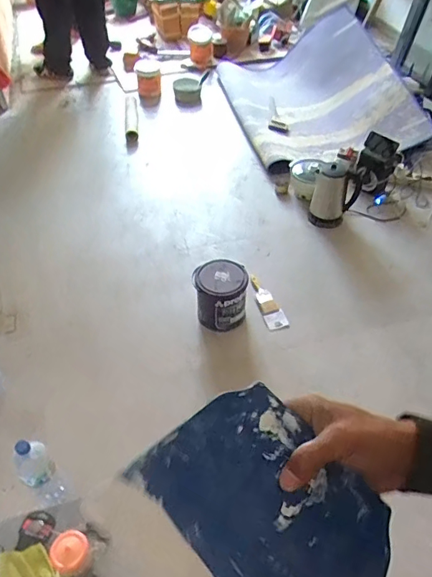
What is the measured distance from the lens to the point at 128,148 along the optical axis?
265.8cm

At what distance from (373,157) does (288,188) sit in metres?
0.432

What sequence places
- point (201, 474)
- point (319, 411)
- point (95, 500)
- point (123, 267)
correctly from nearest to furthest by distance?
1. point (201, 474)
2. point (319, 411)
3. point (95, 500)
4. point (123, 267)

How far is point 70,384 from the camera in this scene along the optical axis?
1623 mm

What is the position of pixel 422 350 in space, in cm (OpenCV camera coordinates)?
(76.6, 22.7, 176.9)

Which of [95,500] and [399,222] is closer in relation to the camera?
[95,500]

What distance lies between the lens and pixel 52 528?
1.186 m

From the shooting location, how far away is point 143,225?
2.072 metres

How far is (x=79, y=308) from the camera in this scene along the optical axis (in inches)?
73.89

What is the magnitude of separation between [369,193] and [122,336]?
4.191 feet

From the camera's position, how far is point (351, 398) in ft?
5.867

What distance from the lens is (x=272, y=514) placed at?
334mm

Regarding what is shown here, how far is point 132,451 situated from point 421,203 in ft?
5.532

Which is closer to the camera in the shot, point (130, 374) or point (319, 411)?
point (319, 411)

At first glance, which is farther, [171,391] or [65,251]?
[65,251]

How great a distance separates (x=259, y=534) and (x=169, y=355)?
1.451 meters

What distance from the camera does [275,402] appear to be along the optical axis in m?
0.363

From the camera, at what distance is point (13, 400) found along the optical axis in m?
1.501

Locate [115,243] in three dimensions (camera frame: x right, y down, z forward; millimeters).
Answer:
(-437, -196, 2101)

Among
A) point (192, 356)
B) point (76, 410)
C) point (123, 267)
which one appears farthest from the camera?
point (123, 267)

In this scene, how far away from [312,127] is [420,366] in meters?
1.546

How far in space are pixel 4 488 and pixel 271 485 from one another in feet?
4.109

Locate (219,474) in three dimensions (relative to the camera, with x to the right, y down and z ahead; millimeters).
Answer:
(3, 128, 331)
